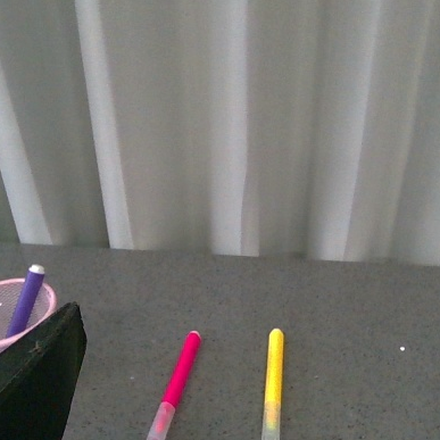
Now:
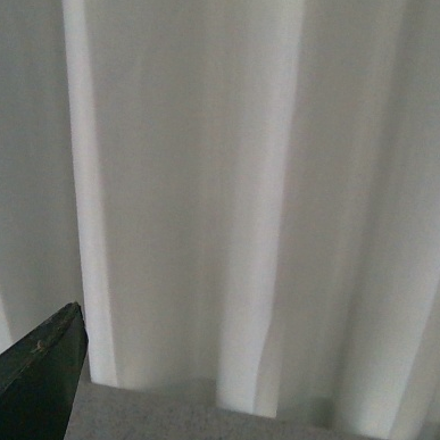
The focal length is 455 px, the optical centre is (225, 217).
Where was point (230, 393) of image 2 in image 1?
[223, 241]
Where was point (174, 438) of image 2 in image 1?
[184, 274]
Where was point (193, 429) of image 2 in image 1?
[197, 268]
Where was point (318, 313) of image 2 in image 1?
[284, 168]
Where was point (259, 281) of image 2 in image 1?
[236, 138]
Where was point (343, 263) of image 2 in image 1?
[299, 125]
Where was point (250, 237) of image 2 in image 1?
[226, 105]
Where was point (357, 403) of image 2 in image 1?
[320, 236]
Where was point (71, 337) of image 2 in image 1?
on the gripper
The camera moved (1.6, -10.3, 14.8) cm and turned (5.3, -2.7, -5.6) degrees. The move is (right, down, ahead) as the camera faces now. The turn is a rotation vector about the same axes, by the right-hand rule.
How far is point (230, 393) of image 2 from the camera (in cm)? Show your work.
In image 1: (223, 241)
Lens distortion: small
Corrected for the turn = (223, 241) rotated by (-5.3, 2.7, 5.6) degrees = (240, 284)
Shift in y = 284 - 393 = -109 px
Pixels from centre = 284 - 217 = 67 px
Depth = (focal length * move down - pixels from centre * move ahead) / shift = (455 * (-10.3) - 67 * 14.8) / (-109) = (-4686.5 - 991.6) / (-109) = -5678.1 / (-109) = 52.1 cm
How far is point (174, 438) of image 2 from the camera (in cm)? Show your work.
In image 1: (184, 274)
Lens distortion: small
Corrected for the turn = (184, 274) rotated by (-5.3, 2.7, 5.6) degrees = (198, 314)
Shift in y = 314 - 438 = -124 px
Pixels from centre = 314 - 217 = 97 px
Depth = (focal length * move down - pixels from centre * move ahead) / shift = (455 * (-10.3) - 97 * 14.8) / (-124) = (-4686.5 - 1435.6) / (-124) = -6122.1 / (-124) = 49.4 cm
